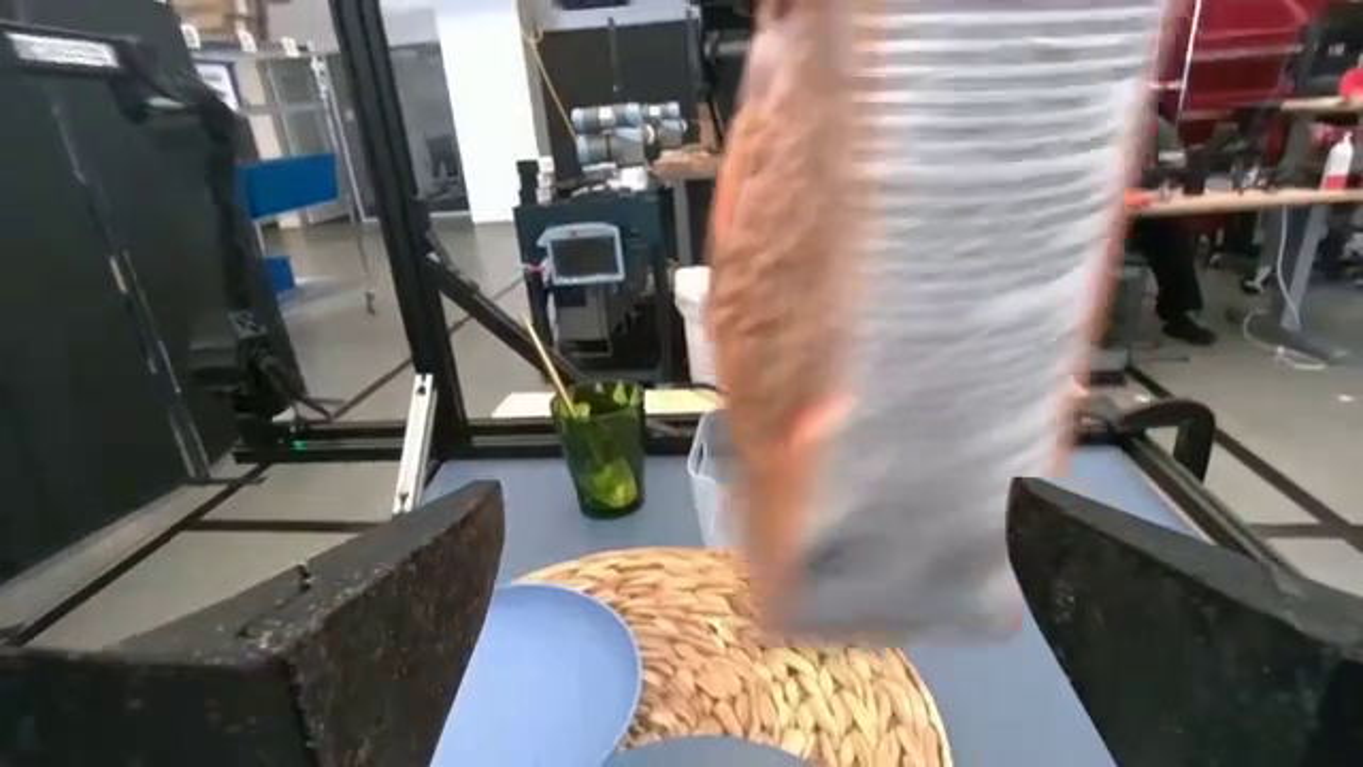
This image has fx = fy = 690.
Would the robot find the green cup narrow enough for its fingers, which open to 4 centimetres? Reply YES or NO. NO.
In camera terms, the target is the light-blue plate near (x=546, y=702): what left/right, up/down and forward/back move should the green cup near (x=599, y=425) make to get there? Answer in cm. Left: 1.0 centimetres, down: 16.1 centimetres, back: 19.0 centimetres.
